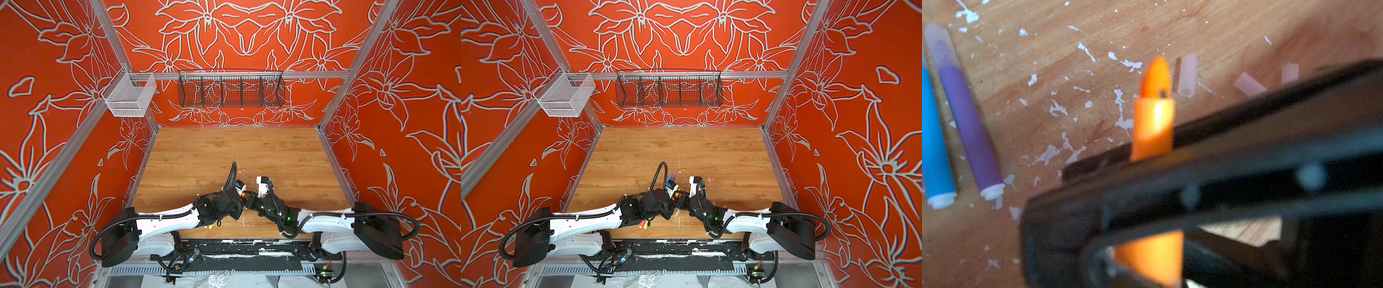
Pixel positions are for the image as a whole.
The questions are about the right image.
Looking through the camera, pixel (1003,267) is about 15.9 cm away.
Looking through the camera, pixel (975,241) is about 15.9 cm away.
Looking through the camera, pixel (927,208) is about 15.6 cm away.
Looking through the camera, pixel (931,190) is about 14.8 cm away.
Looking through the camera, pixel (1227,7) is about 27.2 cm away.
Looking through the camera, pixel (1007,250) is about 16.2 cm away.
